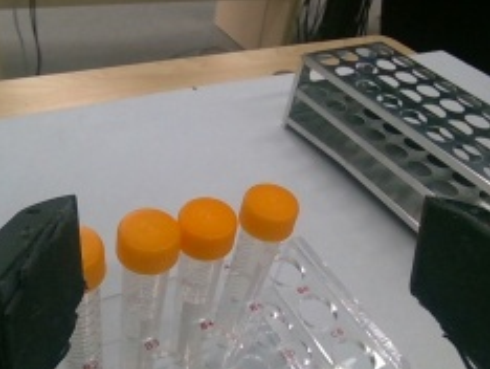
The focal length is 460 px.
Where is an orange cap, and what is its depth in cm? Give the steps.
Position in the image: (147, 250)
Opposite edges: (148, 208), (148, 273)
Apparent span = 273 − 208 = 65 px
Real span ≈ 2.2 cm
Depth = focal length × real span / apparent span = 460 × 2.2 / 65 = 15.6 cm
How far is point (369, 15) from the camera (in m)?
1.548
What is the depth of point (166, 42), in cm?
218.8
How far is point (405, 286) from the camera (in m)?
0.307
